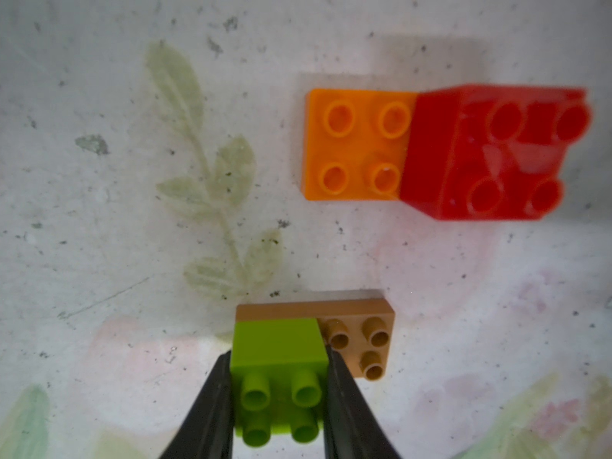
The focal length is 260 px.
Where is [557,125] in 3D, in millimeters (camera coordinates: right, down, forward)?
(60, -23, 68)

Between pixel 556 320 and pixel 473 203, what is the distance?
0.368 ft

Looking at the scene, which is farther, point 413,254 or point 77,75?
point 413,254

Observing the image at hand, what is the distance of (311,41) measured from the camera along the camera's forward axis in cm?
7.8

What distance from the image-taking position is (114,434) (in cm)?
11.7

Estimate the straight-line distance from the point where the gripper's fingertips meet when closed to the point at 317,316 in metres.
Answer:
0.023

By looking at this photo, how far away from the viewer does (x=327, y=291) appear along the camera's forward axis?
4.34 inches

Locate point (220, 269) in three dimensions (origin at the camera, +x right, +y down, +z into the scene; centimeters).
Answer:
(-3.4, 1.5, 9.8)

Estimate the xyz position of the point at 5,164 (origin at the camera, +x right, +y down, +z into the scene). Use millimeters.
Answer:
(-98, -20, 72)

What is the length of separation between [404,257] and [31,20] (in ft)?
0.467

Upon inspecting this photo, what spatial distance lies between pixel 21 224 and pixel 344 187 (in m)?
0.112

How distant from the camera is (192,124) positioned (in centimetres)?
7.9

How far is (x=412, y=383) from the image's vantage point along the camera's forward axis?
0.452 feet

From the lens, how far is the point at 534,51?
0.093m

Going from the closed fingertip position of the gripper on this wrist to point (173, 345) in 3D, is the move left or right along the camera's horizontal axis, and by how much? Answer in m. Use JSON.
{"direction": "left", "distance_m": 0.046}

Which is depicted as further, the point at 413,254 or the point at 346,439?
the point at 413,254

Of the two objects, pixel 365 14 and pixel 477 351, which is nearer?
pixel 365 14

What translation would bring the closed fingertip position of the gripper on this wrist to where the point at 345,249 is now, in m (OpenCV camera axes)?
(0.026, -0.041, 0.009)

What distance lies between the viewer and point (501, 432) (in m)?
0.163

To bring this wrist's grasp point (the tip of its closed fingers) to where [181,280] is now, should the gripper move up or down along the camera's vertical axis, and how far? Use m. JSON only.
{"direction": "up", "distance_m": 0.030}

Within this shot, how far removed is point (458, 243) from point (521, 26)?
0.231 feet

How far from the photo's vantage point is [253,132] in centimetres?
8.4

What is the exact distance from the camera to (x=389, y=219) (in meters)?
0.104

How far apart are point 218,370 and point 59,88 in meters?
0.096

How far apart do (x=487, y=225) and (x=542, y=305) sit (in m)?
0.054
